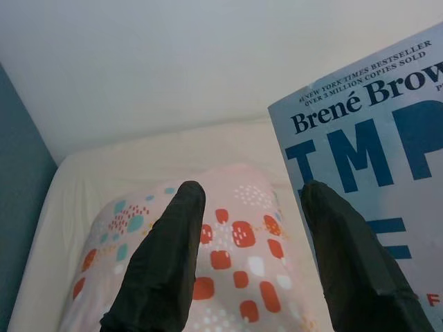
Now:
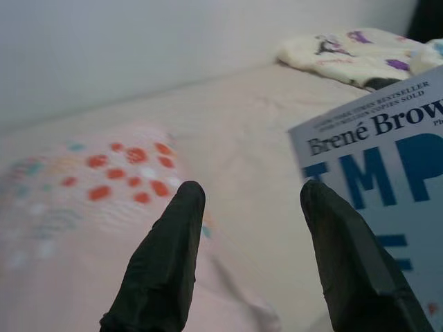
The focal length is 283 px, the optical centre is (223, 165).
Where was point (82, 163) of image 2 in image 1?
hidden
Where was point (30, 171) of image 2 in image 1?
[130, 225]
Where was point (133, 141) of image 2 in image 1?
[239, 209]
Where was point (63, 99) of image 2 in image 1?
[165, 116]
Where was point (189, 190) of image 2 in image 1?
on the gripper
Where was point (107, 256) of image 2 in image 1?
out of view
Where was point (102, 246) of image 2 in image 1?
out of view
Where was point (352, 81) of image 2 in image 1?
out of view
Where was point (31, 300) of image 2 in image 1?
out of view
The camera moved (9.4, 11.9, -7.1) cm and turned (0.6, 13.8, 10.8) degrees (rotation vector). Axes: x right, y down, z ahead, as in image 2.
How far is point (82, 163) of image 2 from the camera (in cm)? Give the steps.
Same point in image 1: hidden, so can't triangulate
Estimated depth ≈ 44.1 cm
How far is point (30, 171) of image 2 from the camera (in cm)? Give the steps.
Same point in image 1: (130, 225)
Lens distortion: small
With the camera's turn undone = (130, 225) rotated by (-0.6, -13.8, -10.8) degrees = (62, 260)
Parallax in y = 260 - 171 = 89 px
Pixels from centre = 260 - 165 = 95 px
Depth = (focal length · move down - pixels from centre · move ahead) / parallax = (283 · 11.9 - 95 · (-7.1)) / 89 = (3367.7 - (-674.5)) / 89 = 4042.2 / 89 = 45.4 cm
